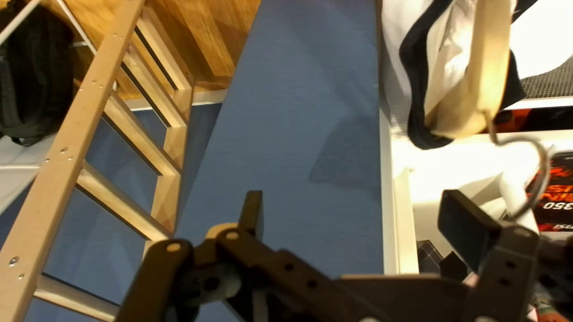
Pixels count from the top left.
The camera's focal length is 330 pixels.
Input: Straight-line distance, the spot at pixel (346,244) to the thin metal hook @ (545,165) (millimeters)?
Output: 352 millimeters
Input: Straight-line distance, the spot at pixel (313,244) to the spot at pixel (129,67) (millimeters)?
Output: 1111 millimeters
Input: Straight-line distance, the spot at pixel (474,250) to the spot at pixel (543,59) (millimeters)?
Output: 307 millimeters
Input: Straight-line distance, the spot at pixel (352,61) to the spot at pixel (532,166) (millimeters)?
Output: 304 millimeters
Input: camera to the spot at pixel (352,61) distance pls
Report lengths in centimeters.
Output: 26.2 centimeters
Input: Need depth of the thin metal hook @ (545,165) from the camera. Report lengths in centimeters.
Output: 39.1 centimeters
